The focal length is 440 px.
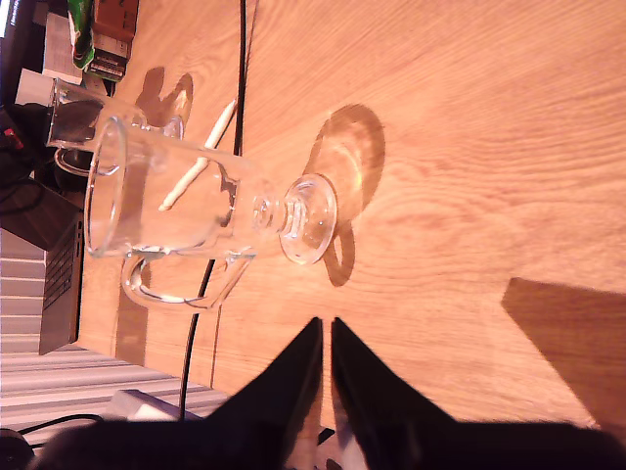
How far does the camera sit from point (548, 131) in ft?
0.522

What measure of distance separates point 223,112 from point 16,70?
0.526 metres

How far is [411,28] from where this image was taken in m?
0.218

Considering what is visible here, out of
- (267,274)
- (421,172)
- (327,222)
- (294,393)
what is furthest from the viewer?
(267,274)

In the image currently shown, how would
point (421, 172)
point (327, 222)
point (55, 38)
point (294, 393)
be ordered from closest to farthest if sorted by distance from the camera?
point (294, 393) → point (421, 172) → point (327, 222) → point (55, 38)

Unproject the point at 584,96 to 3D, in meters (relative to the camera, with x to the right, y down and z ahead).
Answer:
(0.089, -0.047, 0.151)

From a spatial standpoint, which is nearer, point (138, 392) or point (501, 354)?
point (501, 354)

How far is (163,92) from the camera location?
0.522 m

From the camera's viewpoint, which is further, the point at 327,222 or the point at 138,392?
the point at 138,392

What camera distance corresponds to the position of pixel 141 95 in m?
0.595

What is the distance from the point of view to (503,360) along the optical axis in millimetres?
163

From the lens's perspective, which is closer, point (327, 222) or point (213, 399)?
point (327, 222)

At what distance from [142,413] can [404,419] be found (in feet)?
1.483

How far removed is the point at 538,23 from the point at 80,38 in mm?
656

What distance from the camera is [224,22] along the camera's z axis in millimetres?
403

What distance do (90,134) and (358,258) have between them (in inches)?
13.50

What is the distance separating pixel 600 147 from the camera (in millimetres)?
145

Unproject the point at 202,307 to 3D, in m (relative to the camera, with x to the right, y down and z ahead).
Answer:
(-0.096, 0.061, 0.370)

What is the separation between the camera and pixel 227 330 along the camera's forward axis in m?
0.332

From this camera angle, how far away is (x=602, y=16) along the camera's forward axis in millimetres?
149

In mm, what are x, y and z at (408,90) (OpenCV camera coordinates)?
(43, -70, 215)

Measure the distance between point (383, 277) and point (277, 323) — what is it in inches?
3.76

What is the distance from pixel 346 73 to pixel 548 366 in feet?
0.596
